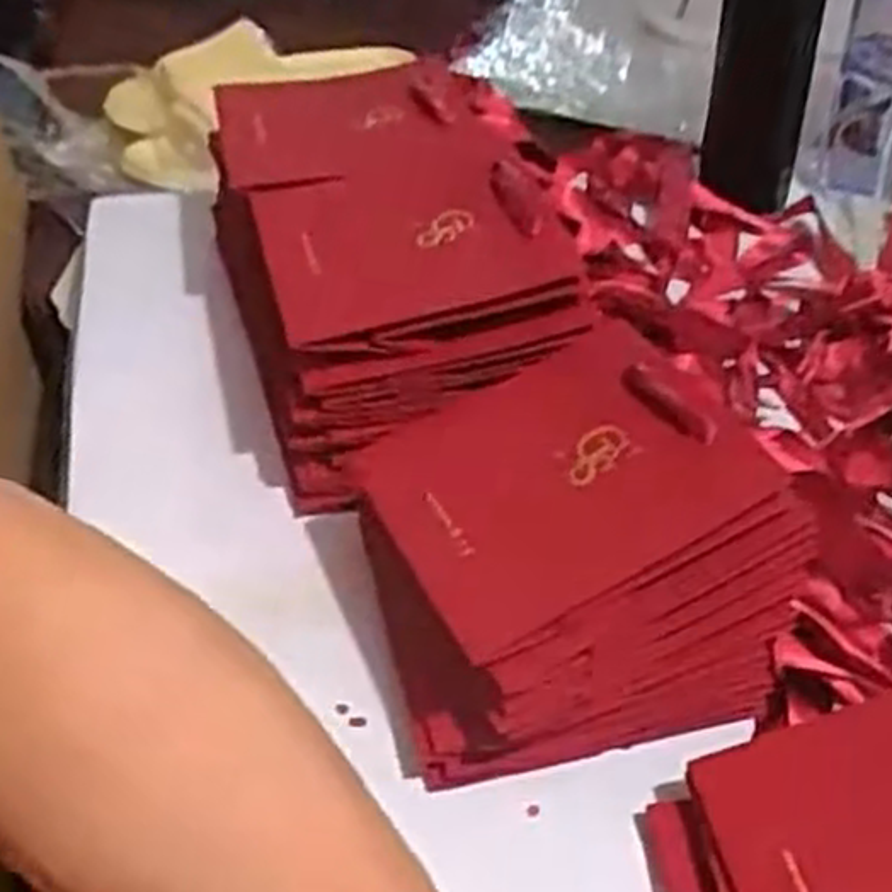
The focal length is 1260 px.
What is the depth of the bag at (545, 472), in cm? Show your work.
Edges: (417, 580), (725, 406)
Real size ≈ 14.3 cm
Size in pixels = √((725 − 417)² + (580 − 406)²) = 354 px
Depth = focal length × real size / size in pixels = 1260 × 14.3 / 354 = 50.9 cm
